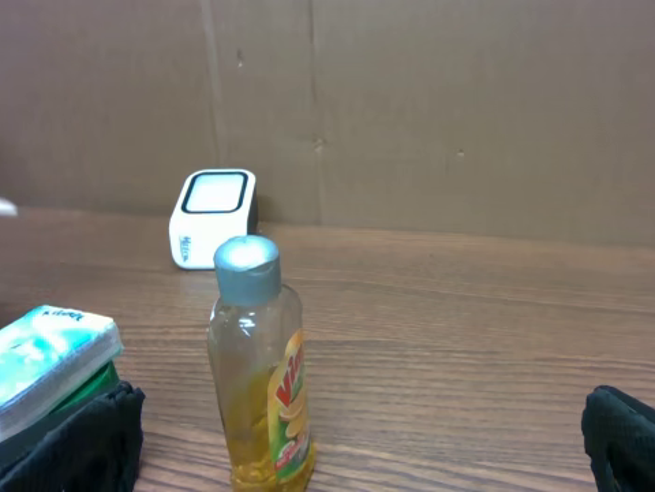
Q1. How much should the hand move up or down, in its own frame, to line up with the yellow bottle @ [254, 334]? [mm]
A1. You'd move 58 mm down.

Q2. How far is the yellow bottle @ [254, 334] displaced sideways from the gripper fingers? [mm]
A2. Roughly 58 mm left.

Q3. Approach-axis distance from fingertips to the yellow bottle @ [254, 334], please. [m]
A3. About 0.106 m along the axis.

